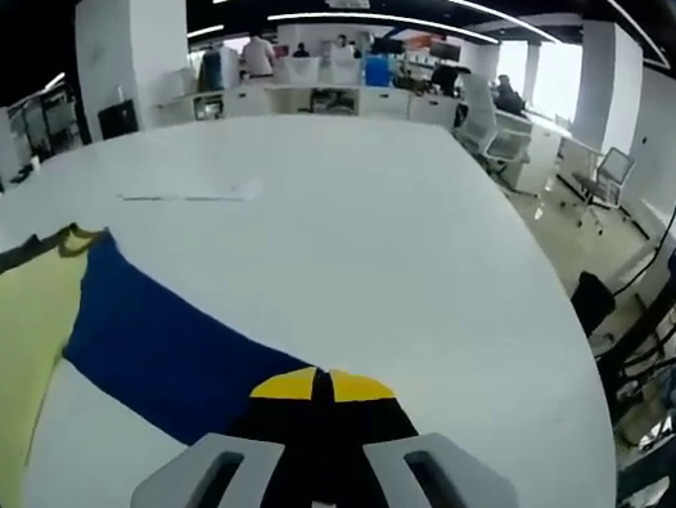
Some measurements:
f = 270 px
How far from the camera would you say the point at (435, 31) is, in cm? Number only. 383
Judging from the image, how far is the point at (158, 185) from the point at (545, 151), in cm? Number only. 282
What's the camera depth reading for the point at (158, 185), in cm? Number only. 44
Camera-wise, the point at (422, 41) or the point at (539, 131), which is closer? point at (539, 131)
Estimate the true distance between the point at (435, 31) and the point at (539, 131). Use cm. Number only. 396
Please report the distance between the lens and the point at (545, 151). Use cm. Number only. 186
